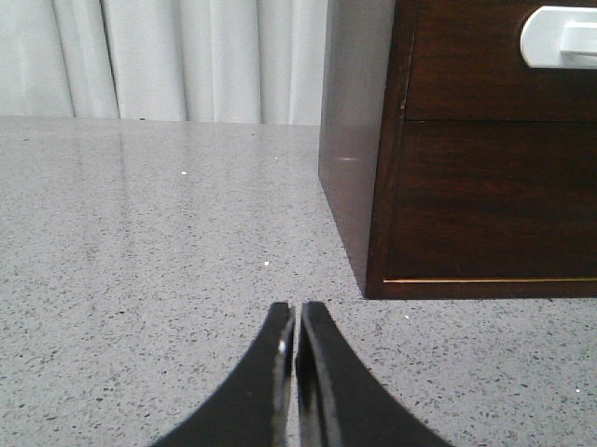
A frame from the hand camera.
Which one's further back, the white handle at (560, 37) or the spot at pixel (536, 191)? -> the spot at pixel (536, 191)
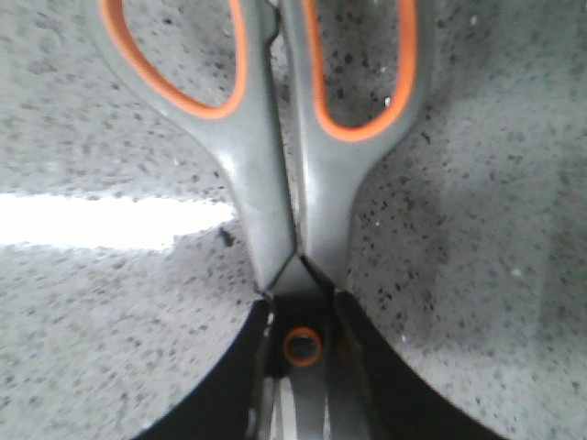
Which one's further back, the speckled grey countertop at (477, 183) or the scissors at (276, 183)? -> the speckled grey countertop
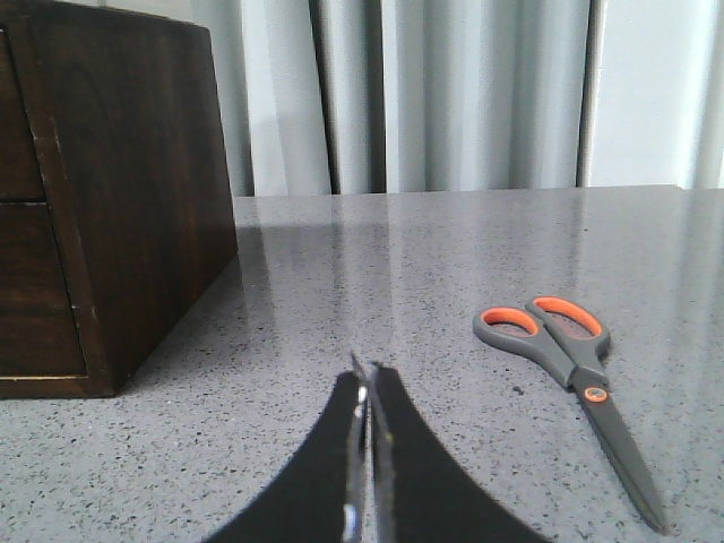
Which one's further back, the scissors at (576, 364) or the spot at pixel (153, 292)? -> the spot at pixel (153, 292)
